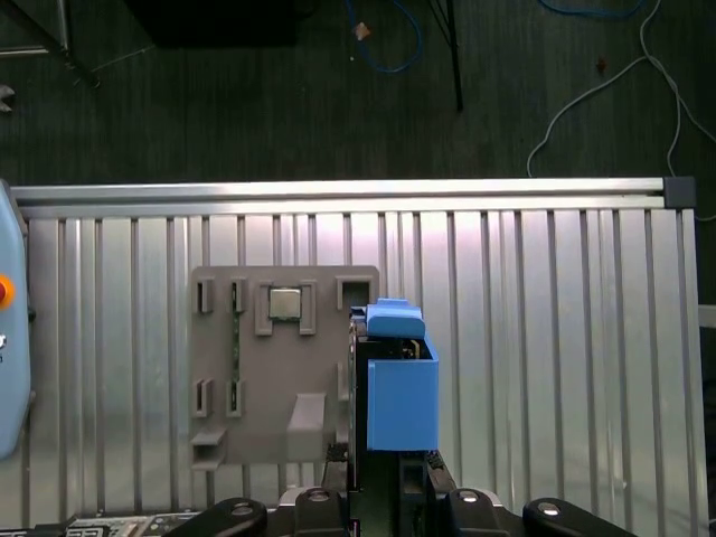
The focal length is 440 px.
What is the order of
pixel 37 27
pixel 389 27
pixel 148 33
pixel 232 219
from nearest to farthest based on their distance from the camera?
pixel 232 219 → pixel 37 27 → pixel 148 33 → pixel 389 27

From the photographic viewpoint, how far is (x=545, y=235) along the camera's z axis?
1.689 ft

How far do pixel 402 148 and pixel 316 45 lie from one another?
16.16 inches

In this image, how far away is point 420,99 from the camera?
1350mm

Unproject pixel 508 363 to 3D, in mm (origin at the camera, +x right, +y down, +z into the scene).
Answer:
(172, 103, 506)

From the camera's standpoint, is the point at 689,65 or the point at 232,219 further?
the point at 689,65

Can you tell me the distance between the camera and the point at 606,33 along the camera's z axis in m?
1.404

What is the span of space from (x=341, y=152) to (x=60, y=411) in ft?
3.370

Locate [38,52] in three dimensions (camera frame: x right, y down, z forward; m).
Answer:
(-0.837, -0.580, 1.146)

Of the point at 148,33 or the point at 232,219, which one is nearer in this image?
the point at 232,219

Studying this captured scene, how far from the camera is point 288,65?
1.332 m

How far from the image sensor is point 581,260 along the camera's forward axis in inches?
20.30

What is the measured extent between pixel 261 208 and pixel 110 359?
9.27 inches

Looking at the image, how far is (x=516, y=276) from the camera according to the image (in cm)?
51.1

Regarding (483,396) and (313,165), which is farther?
(313,165)

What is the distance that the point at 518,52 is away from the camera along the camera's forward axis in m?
1.382

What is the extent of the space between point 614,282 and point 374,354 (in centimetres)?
49.1

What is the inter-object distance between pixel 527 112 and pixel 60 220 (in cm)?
131.1

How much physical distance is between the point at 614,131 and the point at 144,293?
1.463 m

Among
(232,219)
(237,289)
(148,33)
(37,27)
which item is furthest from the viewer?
(148,33)

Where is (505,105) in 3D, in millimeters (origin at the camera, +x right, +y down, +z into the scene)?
(457, -522, 1369)

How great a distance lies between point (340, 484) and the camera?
0.390 feet

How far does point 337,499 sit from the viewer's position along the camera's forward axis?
0.108 meters
